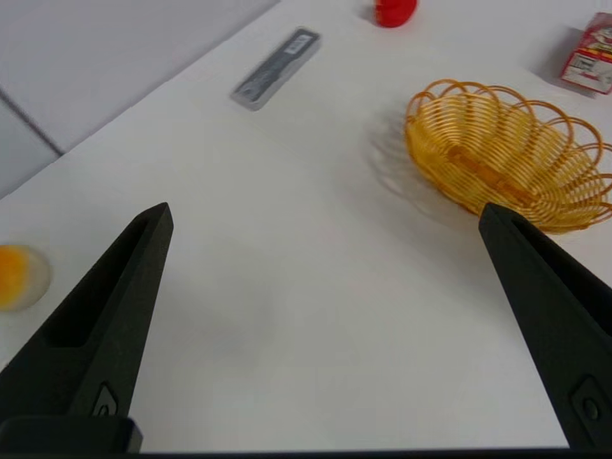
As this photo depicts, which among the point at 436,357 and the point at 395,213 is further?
the point at 395,213

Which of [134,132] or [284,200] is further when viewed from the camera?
[134,132]

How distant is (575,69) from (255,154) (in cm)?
32.5

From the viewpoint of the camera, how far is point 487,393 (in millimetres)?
303

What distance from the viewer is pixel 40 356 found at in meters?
0.07

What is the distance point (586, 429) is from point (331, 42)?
48.5 centimetres

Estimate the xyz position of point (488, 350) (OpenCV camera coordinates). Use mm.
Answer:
(141, 93, 316)

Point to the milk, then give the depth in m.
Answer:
(600,50), 0.384 m

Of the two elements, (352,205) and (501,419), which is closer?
(501,419)

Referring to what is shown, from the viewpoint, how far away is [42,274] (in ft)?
1.20

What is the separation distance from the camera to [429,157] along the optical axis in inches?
14.51

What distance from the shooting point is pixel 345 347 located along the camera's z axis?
328 mm

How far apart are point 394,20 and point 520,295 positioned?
1.504 ft

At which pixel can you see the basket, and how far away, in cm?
(514, 159), 36.8 cm

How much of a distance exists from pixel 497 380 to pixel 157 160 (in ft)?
1.23

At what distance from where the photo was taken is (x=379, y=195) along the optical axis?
38.7 centimetres

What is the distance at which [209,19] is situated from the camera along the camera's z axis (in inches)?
19.16

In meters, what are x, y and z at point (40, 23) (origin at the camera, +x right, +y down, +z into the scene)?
(-0.238, -0.185, 0.364)

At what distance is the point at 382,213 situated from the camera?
379mm
